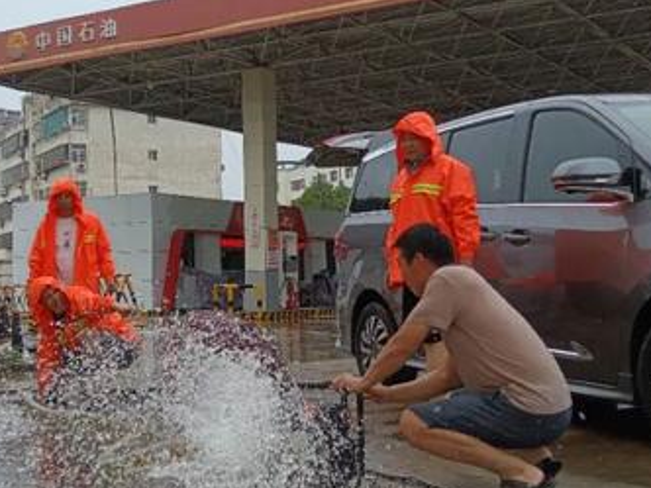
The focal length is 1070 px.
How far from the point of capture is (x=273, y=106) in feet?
93.3

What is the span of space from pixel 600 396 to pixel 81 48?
22000 mm

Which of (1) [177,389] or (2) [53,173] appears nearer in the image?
(1) [177,389]

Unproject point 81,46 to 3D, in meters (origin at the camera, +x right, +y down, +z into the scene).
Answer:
(-5.82, -4.72, 25.30)

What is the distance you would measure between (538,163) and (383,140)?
1.81 metres

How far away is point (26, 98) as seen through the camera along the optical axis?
78.5m

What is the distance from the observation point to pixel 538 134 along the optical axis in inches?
231

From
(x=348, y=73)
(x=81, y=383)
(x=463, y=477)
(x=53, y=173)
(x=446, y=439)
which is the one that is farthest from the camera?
(x=53, y=173)

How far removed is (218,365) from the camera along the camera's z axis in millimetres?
6463

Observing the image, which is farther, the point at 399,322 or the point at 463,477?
the point at 399,322

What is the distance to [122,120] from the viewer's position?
67.1 meters

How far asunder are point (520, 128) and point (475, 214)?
89 centimetres

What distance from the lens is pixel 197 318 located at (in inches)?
281

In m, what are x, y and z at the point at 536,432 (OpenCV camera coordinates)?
(0.77, 0.69, 3.95)

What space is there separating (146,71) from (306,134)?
12.7 m

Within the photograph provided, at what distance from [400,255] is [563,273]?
136 centimetres

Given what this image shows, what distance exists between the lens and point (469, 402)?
399 centimetres

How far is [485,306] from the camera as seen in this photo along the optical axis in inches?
155

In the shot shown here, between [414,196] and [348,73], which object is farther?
[348,73]

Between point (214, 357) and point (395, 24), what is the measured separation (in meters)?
18.4

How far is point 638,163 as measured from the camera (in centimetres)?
513

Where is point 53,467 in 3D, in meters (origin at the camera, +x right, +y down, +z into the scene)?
(-1.33, 1.09, 5.21)

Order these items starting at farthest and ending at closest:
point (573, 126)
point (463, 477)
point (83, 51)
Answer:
point (83, 51)
point (573, 126)
point (463, 477)
